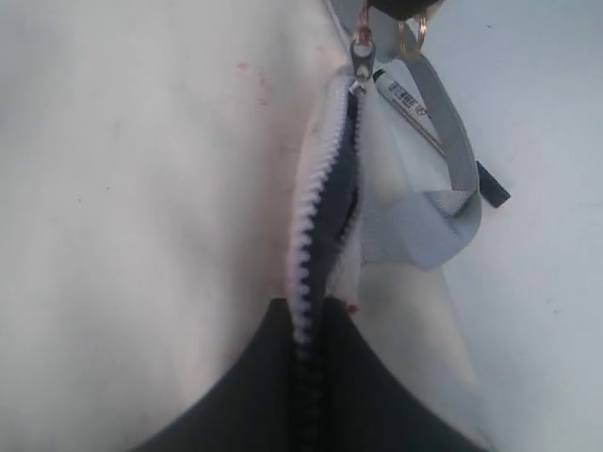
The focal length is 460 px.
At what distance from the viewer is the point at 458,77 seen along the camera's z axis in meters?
0.375

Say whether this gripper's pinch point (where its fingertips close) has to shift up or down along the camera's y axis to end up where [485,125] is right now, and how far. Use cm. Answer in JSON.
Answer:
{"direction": "up", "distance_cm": 9.2}

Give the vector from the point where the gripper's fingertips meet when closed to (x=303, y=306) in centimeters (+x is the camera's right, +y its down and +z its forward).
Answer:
(-0.1, -0.9, -1.5)

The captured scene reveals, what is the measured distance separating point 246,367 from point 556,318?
26.1 centimetres

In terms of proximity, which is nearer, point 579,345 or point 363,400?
point 363,400

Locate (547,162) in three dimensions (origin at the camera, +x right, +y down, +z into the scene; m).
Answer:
(0.182, -0.032, 0.344)

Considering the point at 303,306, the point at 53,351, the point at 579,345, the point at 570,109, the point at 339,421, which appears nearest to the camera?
the point at 339,421

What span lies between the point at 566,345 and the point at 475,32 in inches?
10.61

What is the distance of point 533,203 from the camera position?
32.2 cm

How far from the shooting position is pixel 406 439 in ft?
0.206

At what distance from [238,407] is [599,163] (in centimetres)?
37.3

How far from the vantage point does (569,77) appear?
1.306 ft

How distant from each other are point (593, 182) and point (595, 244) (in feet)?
0.176

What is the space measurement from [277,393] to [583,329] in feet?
0.889

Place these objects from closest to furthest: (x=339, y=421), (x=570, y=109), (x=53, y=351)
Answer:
(x=339, y=421)
(x=53, y=351)
(x=570, y=109)

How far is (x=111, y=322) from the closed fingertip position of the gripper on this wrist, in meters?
0.120

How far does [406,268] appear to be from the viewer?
226 mm

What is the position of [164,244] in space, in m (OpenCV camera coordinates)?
(-0.062, 0.018, 0.213)

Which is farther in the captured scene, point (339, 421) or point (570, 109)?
point (570, 109)

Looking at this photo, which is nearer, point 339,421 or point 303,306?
point 339,421

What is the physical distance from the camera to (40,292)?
0.681ft

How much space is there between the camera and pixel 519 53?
0.405m

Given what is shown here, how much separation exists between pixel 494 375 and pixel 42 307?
23.2 centimetres

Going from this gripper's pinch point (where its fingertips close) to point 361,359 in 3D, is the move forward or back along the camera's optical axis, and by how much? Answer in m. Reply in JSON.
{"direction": "back", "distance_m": 0.033}

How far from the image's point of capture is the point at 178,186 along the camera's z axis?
0.729 ft

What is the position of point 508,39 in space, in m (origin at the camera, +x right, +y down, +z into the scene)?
(0.184, -0.147, 0.413)

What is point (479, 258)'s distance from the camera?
0.960ft
